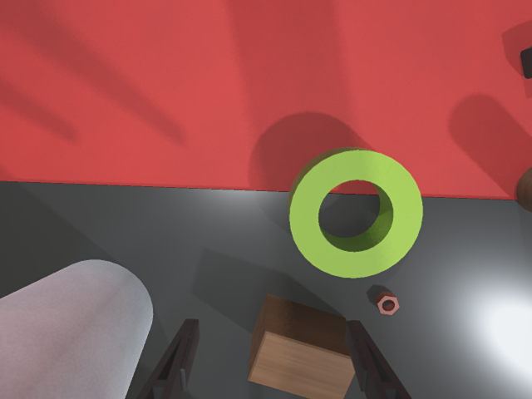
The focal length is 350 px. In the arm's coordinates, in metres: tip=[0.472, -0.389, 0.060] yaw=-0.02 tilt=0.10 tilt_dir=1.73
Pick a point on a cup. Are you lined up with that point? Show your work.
Cup: at (74, 333)
Going straight down, the gripper lands at: (272, 246)
Error right in the image ≈ -0.067 m
Error up in the image ≈ -0.009 m
Image right, in the arm's axes = (cos(yaw), sin(yaw)) = (cos(-0.02), sin(-0.02)) = (1.000, -0.020)
Image up, in the arm's axes = (-sin(yaw), cos(yaw)) = (0.020, 1.000)
Move = error right × image right + error up × image up = -0.067 × (1.000, -0.020) + (-0.009) × (0.020, 1.000) = (-0.067, -0.008) m
New position = tip + move = (0.472, -0.389) + (-0.067, -0.008) = (0.405, -0.397) m
Distance to move = √((-0.067)² + (-0.008)²) = 0.067 m
Lined up (within 0.02 m)? 0.067 ≥ 0.02, so no
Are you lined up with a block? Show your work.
Block: at (300, 350)
Going straight down, the gripper lands at: (272, 246)
Error right in the image ≈ 0.012 m
Error up in the image ≈ -0.033 m
Image right, in the arm's axes = (cos(yaw), sin(yaw)) = (cos(-0.02), sin(-0.02)) = (1.000, -0.020)
Image up, in the arm's axes = (-sin(yaw), cos(yaw)) = (0.020, 1.000)
Move = error right × image right + error up × image up = 0.012 × (1.000, -0.020) + (-0.033) × (0.020, 1.000) = (0.011, -0.033) m
New position = tip + move = (0.472, -0.389) + (0.011, -0.033) = (0.483, -0.422) m
Distance to move = √(0.011² + (-0.033)²) = 0.035 m
Lined up (within 0.02 m)? 0.035 ≥ 0.02, so no
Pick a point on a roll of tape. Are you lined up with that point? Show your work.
Roll of tape: at (378, 238)
Going straight down, the gripper lands at: (272, 246)
Error right in the image ≈ 0.047 m
Error up in the image ≈ 0.011 m
Image right, in the arm's axes = (cos(yaw), sin(yaw)) = (cos(-0.02), sin(-0.02)) = (1.000, -0.020)
Image up, in the arm's axes = (-sin(yaw), cos(yaw)) = (0.020, 1.000)
Move = error right × image right + error up × image up = 0.047 × (1.000, -0.020) + 0.011 × (0.020, 1.000) = (0.047, 0.010) m
New position = tip + move = (0.472, -0.389) + (0.047, 0.010) = (0.519, -0.379) m
Distance to move = √(0.047² + 0.010²) = 0.048 m
Lined up (within 0.02 m)? 0.048 ≥ 0.02, so no
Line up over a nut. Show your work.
Nut: at (389, 307)
Going straight down, the gripper lands at: (272, 246)
Error right in the image ≈ 0.060 m
Error up in the image ≈ -0.031 m
Image right, in the arm's axes = (cos(yaw), sin(yaw)) = (cos(-0.02), sin(-0.02)) = (1.000, -0.020)
Image up, in the arm's axes = (-sin(yaw), cos(yaw)) = (0.020, 1.000)
Move = error right × image right + error up × image up = 0.060 × (1.000, -0.020) + (-0.031) × (0.020, 1.000) = (0.059, -0.032) m
New position = tip + move = (0.472, -0.389) + (0.059, -0.032) = (0.531, -0.421) m
Distance to move = √(0.059² + (-0.032)²) = 0.067 m
Lined up already (within 0.02 m)? 0.067 ≥ 0.02, so no
